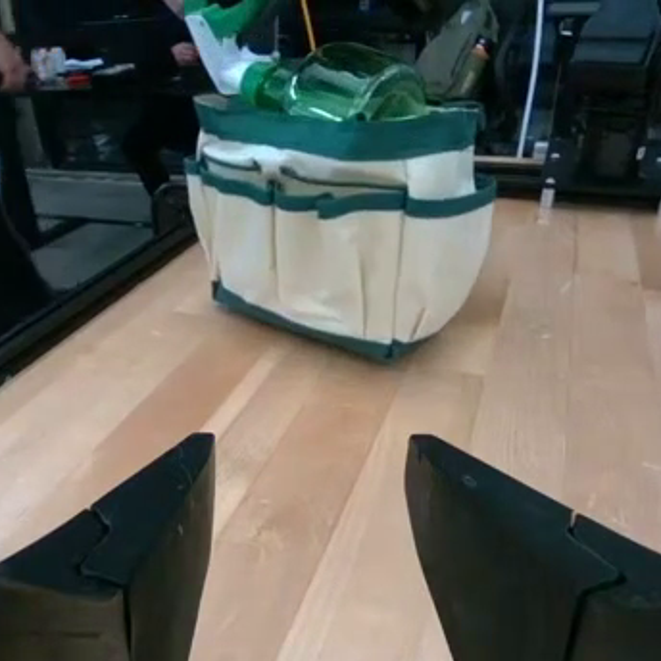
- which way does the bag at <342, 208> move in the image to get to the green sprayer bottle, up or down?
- up
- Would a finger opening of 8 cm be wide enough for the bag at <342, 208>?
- no
